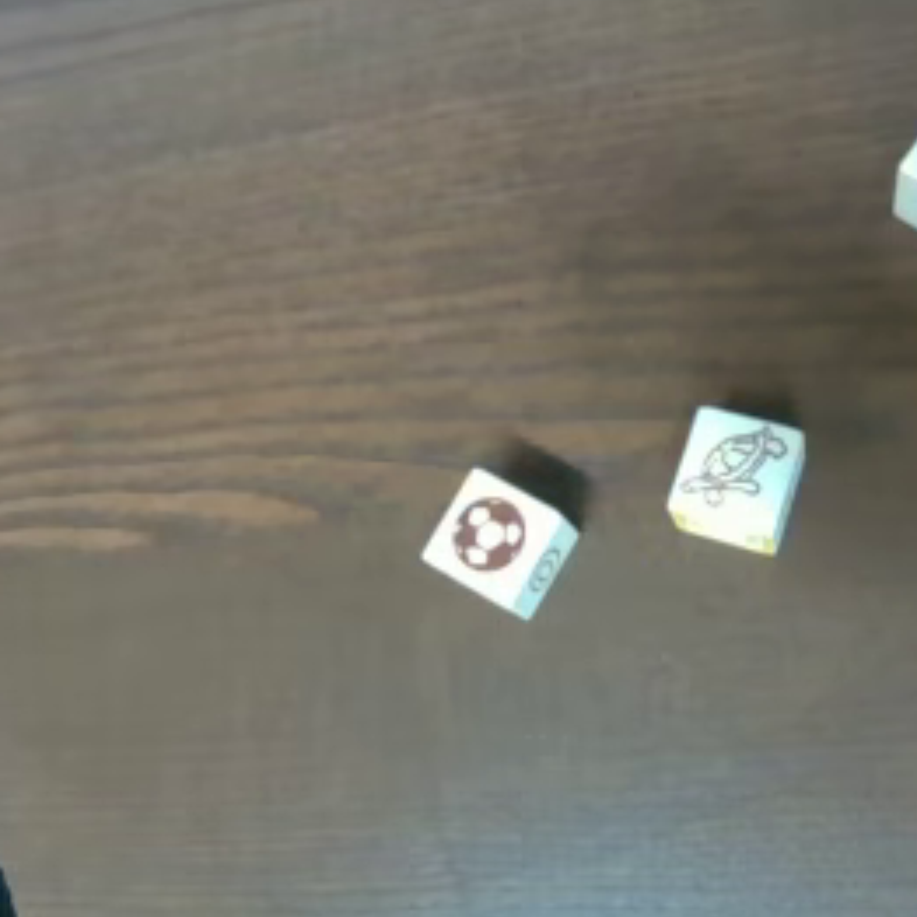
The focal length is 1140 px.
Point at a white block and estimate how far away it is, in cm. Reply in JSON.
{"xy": [502, 544], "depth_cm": 31.5}
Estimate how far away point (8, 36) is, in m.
0.443
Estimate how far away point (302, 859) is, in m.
0.342
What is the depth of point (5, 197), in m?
0.425
